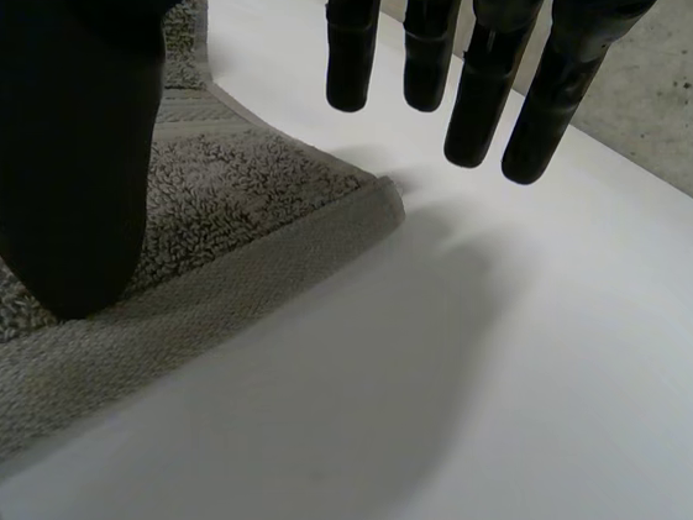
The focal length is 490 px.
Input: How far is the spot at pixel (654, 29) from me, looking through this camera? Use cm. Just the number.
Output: 44.4
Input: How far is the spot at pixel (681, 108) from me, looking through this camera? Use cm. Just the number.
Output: 44.7
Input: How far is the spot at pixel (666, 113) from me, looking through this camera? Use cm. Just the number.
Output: 45.5
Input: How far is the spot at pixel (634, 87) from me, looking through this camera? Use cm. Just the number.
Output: 46.5
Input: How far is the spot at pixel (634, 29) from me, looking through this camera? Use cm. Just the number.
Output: 45.3
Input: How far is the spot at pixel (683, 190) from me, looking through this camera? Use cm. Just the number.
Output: 46.0
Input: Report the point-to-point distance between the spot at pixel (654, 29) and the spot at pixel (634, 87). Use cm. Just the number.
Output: 5.1
